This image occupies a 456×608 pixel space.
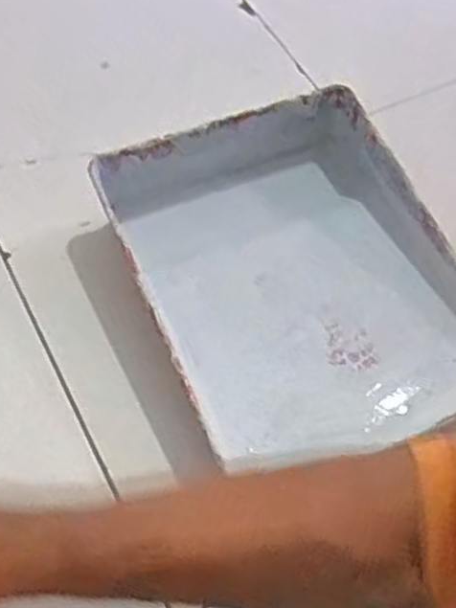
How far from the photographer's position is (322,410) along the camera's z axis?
0.612 m

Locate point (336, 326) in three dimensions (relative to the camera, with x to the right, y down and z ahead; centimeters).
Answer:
(9.8, 2.1, 65.6)

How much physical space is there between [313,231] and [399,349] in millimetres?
166

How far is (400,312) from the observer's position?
65.5 cm

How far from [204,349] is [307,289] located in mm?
116

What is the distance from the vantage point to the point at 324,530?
31.7 centimetres

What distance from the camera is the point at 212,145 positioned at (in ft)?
2.430

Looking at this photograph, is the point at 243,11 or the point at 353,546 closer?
the point at 353,546

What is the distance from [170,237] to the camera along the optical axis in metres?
0.710

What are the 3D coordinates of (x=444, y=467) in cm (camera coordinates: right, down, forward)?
(9.8, 7.4, 32.3)

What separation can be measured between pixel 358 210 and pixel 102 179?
0.829 ft

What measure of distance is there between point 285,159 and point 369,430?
12.55 inches

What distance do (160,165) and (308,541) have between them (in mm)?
495

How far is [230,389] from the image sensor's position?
2.040 ft

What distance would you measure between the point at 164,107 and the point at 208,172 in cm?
34.6

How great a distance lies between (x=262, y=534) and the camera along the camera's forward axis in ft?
1.030

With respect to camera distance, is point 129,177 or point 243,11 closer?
point 129,177

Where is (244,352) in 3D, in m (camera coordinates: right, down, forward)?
(0.015, 0.044, 0.647)

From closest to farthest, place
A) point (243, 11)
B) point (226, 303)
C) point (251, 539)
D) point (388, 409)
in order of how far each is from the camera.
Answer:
point (251, 539), point (388, 409), point (226, 303), point (243, 11)

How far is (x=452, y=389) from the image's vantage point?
0.612 meters

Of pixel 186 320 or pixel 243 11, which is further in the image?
pixel 243 11

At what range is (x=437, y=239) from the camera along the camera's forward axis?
677 millimetres

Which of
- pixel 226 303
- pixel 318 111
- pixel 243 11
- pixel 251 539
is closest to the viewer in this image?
pixel 251 539
